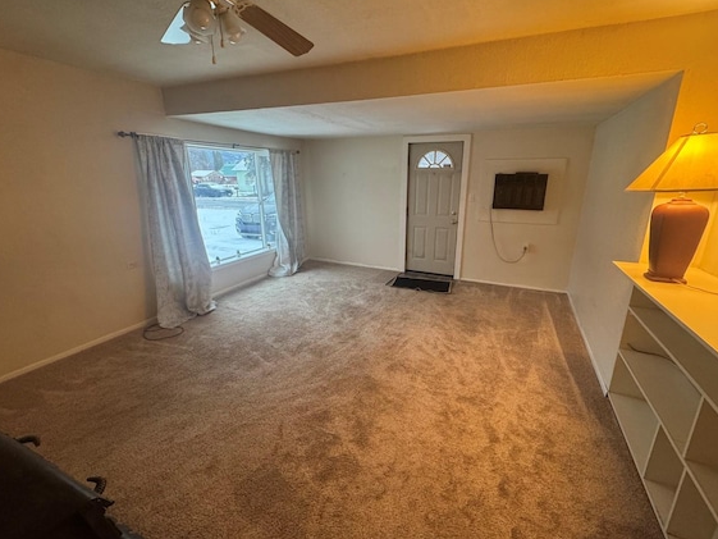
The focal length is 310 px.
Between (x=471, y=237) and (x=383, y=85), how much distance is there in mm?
2705

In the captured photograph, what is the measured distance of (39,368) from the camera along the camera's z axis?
2563 millimetres

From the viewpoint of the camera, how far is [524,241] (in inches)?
160

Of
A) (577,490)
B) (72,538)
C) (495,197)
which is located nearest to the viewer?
(72,538)

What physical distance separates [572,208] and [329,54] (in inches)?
130

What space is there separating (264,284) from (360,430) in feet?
10.1

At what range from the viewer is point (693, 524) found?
1152mm

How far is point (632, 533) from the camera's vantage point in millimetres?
1237

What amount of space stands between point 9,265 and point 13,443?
2.30 metres

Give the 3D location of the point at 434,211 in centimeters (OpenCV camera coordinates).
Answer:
(114, -85, 459)

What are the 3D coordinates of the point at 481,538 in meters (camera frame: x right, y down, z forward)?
(0.52, 1.13, 1.26)

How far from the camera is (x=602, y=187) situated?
287 cm

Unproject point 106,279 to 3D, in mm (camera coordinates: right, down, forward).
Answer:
(-2314, 99, 2973)

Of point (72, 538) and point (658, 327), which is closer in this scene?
point (72, 538)

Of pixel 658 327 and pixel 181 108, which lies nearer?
pixel 658 327

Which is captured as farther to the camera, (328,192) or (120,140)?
(328,192)

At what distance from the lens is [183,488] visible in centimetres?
154

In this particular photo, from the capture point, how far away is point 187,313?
3.46 m

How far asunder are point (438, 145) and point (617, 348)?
3342 mm

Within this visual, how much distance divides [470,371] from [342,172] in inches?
149

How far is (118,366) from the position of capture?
2.58m

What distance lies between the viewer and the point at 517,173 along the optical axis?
3.85 meters

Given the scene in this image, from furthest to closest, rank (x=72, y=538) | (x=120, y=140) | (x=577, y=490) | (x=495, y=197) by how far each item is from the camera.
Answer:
(x=495, y=197) > (x=120, y=140) > (x=577, y=490) > (x=72, y=538)
